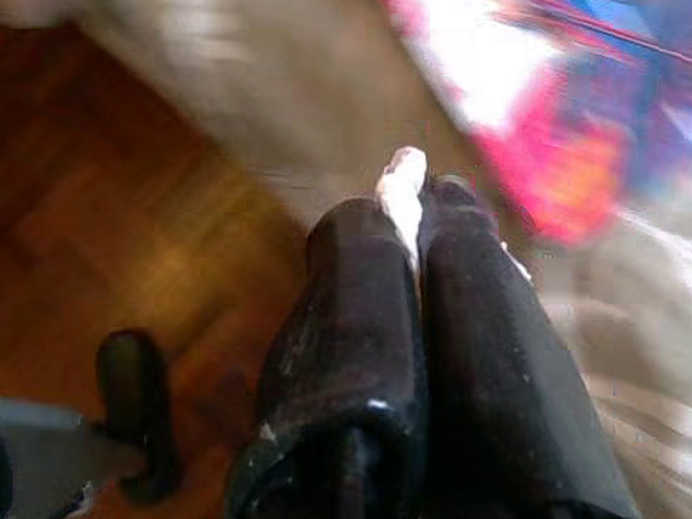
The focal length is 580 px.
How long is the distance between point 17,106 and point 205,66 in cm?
75.6

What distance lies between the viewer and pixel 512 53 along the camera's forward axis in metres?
0.209

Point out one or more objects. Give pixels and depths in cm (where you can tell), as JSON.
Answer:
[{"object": "small white scrap", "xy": [401, 174]}, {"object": "book", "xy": [613, 96], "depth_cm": 20.6}]

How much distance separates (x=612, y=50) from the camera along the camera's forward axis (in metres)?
0.206

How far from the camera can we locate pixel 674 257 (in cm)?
21.6

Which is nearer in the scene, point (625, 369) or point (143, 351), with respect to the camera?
point (625, 369)

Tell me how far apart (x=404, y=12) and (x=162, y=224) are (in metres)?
0.551

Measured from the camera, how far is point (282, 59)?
0.785 feet

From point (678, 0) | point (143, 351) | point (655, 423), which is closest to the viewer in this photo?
point (678, 0)

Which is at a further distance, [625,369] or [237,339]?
[237,339]

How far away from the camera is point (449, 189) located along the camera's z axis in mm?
96

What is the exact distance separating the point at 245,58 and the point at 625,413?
0.225 metres

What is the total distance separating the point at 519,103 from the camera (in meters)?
0.209

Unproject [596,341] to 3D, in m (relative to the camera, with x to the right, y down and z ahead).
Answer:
(0.105, 0.035, 0.233)

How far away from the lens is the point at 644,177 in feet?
0.681

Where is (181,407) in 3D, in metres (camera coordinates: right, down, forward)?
(-0.192, 0.174, 0.678)

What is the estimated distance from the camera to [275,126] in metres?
0.255

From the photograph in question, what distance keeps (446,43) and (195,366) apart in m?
0.551
